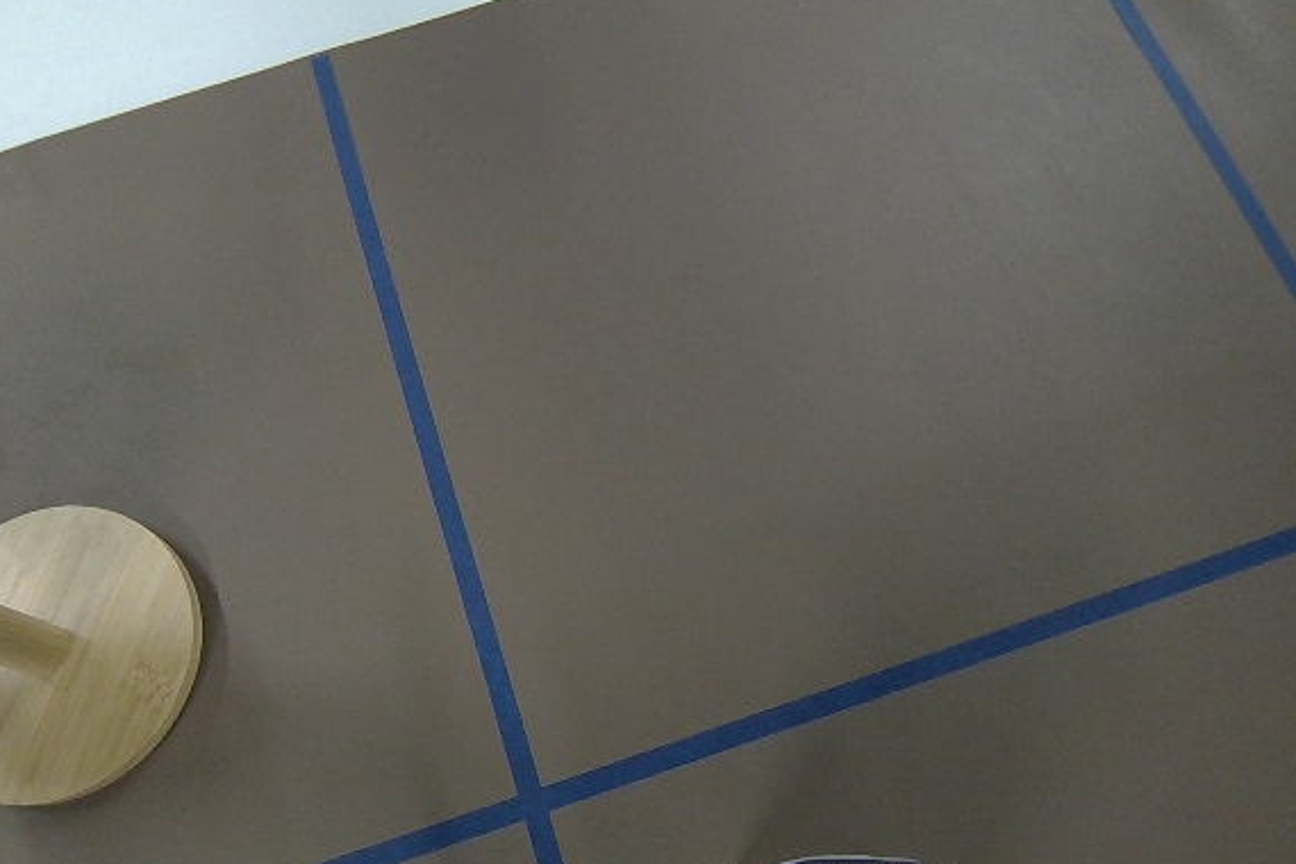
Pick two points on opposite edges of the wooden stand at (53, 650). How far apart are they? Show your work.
Physical size ≈ 12.5 cm
Endpoints: (53, 510), (53, 801)
Size in the image = 801 − 510 = 291 px
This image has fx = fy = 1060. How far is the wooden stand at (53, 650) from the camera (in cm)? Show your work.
Depth = focal length × physical size ÷ size in the image = 1060 × 12.5 ÷ 291 = 45.5 cm
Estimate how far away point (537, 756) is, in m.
0.438
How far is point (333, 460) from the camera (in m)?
0.484
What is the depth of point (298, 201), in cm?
52.9
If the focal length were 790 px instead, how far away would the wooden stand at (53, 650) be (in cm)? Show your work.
Depth = focal length × physical size ÷ size in the image = 790 × 12.5 ÷ 291 = 33.9 cm
